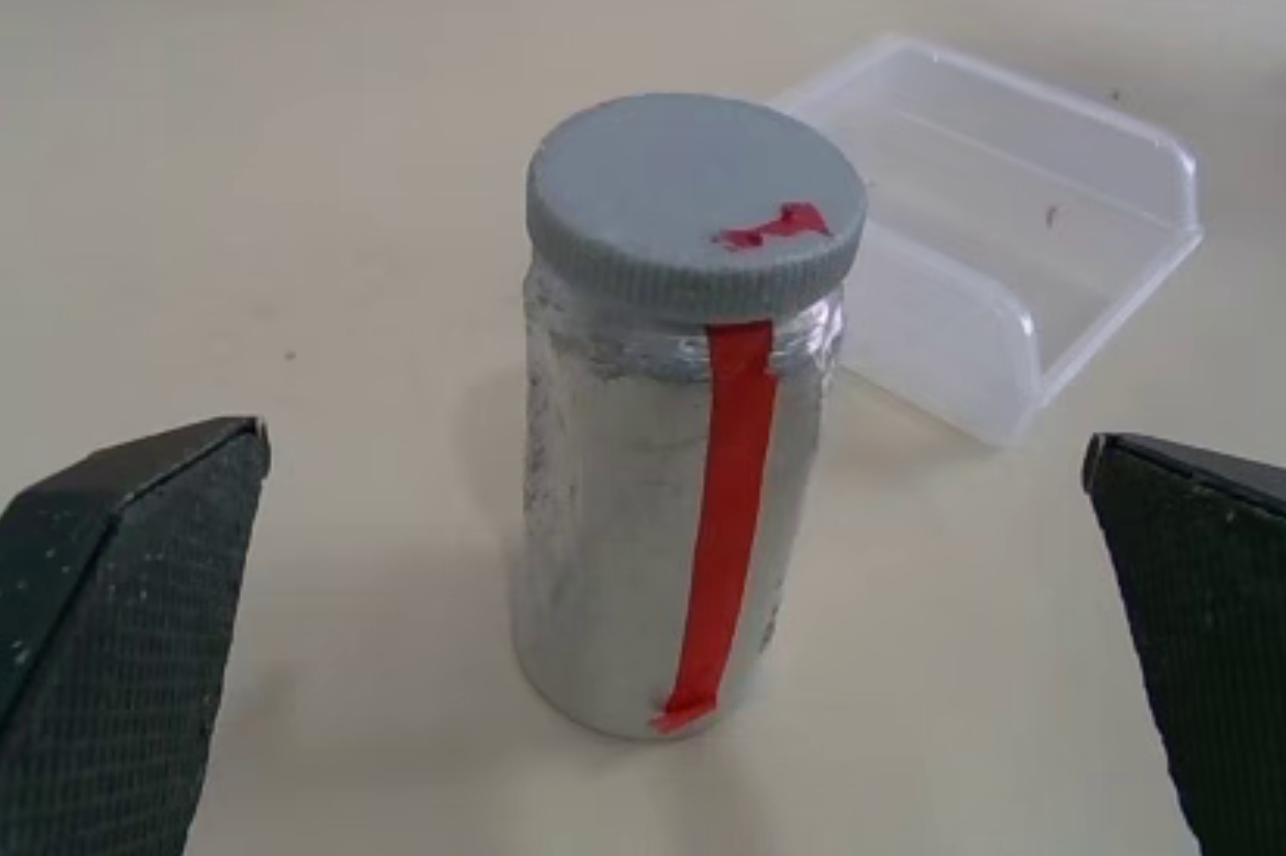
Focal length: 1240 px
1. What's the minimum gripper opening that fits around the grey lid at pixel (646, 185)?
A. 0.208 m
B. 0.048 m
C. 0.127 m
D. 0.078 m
B. 0.048 m
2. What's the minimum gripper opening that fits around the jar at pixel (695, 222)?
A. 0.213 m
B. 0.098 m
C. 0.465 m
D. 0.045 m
D. 0.045 m
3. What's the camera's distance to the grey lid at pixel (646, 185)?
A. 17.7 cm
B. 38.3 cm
A. 17.7 cm
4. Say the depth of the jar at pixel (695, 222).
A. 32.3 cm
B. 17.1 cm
B. 17.1 cm
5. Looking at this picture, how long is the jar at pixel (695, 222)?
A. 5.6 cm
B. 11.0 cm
B. 11.0 cm
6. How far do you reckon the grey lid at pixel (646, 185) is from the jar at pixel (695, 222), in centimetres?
1.1 cm.
